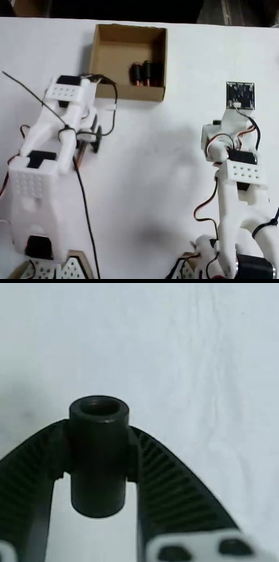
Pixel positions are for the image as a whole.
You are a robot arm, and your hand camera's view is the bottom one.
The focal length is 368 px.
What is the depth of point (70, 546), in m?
0.167
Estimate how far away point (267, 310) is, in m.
0.202
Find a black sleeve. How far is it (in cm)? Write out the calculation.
Location: (98, 466)
Opposite edges: (99, 396), (104, 517)
Size in the image = √((104 - 99)² + (517 - 396)²) = 121 px
Real size ≈ 4.3 cm
Depth = focal length × real size / size in the image = 368 × 4.3 / 121 = 13.1 cm
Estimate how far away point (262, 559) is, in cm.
7.4
